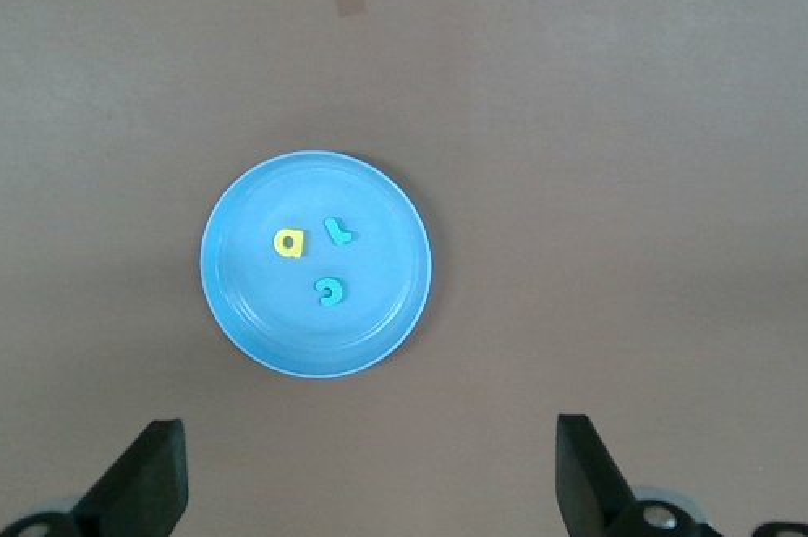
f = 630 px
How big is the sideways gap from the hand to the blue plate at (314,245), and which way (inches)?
Left by 3.1 inches
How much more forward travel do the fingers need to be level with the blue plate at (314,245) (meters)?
Approximately 0.390 meters
